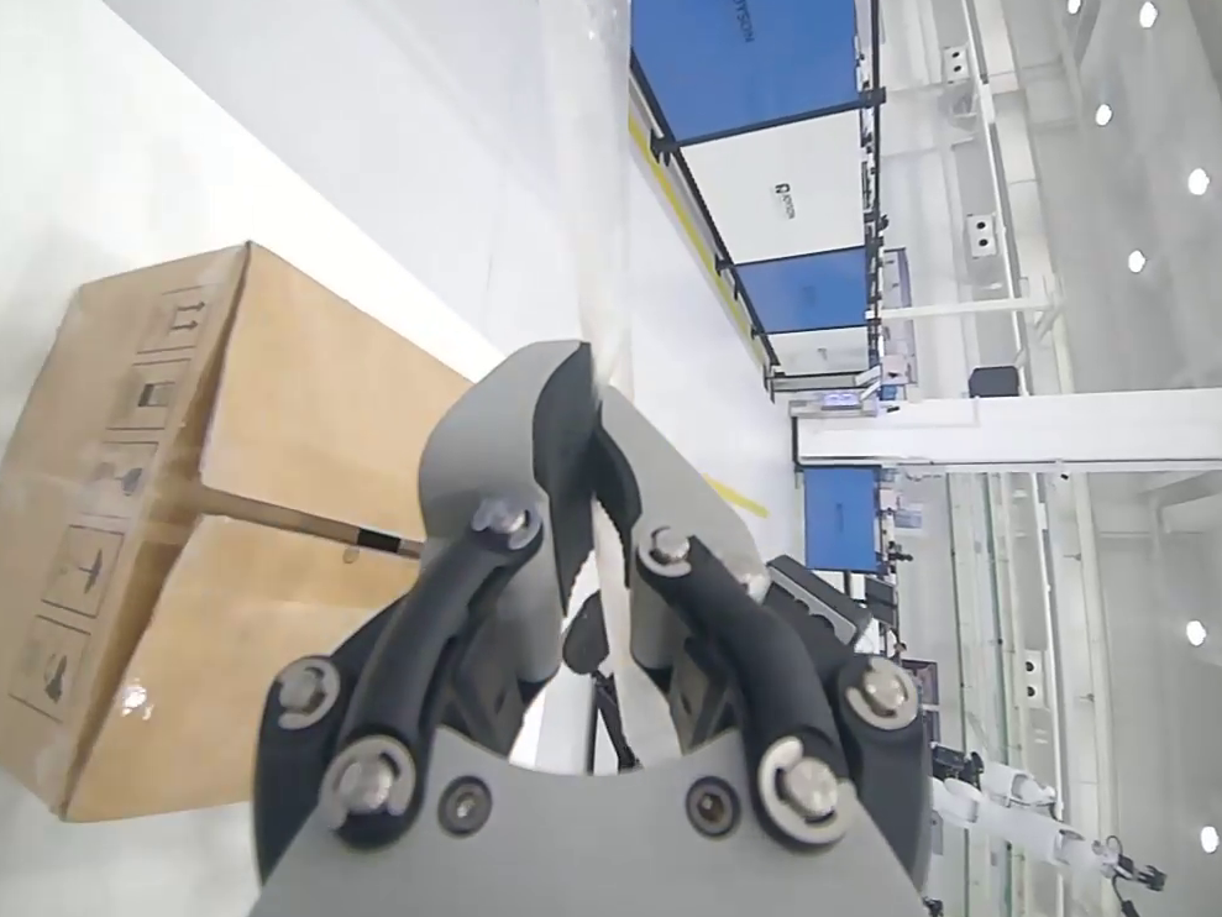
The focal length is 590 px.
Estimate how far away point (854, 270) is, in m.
4.113
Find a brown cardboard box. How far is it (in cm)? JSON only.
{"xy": [200, 511], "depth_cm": 24.4}
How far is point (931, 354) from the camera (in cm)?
608.6
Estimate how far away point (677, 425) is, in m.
3.337
